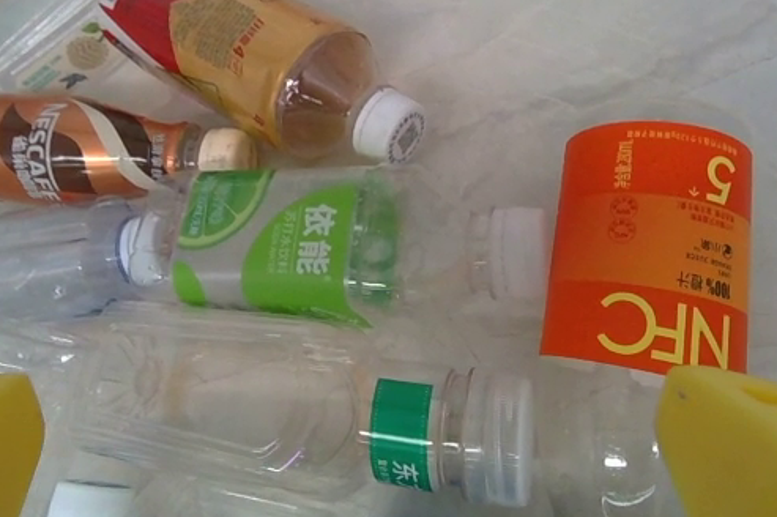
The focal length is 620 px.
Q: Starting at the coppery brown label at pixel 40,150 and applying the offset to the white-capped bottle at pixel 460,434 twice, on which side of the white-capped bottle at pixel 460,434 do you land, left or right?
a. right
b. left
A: a.
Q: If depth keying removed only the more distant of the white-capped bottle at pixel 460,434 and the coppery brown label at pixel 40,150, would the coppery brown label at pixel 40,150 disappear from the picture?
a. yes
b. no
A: a.
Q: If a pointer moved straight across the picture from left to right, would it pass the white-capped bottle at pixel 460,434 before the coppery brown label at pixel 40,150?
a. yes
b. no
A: b.
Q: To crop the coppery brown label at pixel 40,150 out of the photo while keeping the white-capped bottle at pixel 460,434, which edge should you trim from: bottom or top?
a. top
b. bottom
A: a.
